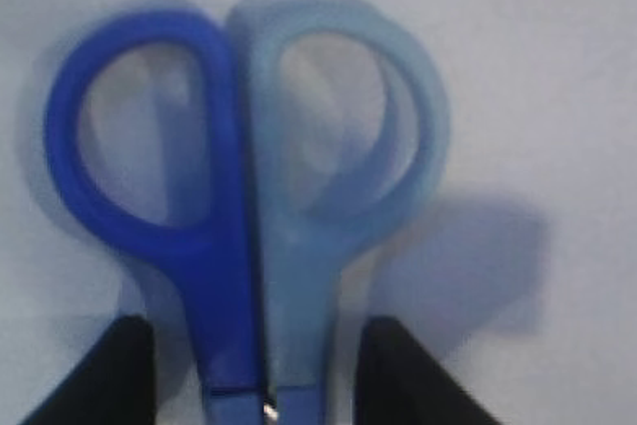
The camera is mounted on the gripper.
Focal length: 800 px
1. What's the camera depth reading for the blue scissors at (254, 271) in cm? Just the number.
10.7
